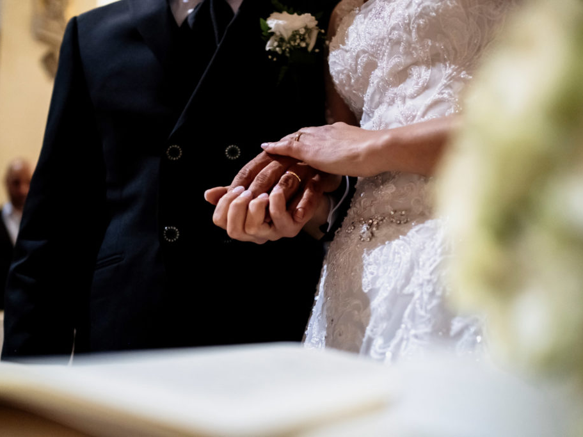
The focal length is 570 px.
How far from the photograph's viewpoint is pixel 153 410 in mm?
214

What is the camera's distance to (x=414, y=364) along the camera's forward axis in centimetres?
21

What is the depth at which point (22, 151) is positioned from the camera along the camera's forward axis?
5.00 meters

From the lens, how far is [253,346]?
1.18 feet

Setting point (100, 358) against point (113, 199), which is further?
point (113, 199)

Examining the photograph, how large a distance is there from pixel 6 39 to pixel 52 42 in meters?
0.40

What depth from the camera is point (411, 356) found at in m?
0.74

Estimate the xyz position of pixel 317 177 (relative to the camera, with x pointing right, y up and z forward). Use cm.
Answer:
(4, 7, 97)

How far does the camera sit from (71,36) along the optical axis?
1390mm

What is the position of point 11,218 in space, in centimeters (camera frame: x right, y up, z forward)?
(-221, 0, 448)

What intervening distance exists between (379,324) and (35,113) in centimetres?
493

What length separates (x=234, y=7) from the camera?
1.26m

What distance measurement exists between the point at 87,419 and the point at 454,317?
59 cm

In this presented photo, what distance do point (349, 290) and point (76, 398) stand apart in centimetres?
69

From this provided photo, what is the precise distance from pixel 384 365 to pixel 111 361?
0.51 feet

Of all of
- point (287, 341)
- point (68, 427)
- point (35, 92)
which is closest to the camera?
point (68, 427)

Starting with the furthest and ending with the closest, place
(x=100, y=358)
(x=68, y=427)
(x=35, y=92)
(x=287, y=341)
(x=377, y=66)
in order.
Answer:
(x=35, y=92)
(x=287, y=341)
(x=377, y=66)
(x=100, y=358)
(x=68, y=427)

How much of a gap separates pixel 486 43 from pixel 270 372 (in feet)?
2.41

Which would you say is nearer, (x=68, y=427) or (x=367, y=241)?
(x=68, y=427)

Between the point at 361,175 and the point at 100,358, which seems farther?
the point at 361,175

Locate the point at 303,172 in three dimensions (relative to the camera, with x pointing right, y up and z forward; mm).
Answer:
(21, 78, 963)

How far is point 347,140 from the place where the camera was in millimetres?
880

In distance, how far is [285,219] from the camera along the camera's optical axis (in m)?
0.86
